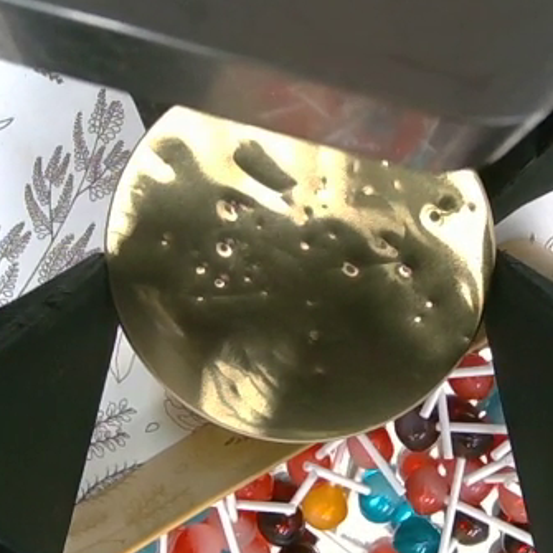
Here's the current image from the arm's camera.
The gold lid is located 0.016 metres from the end effector's fingertips.
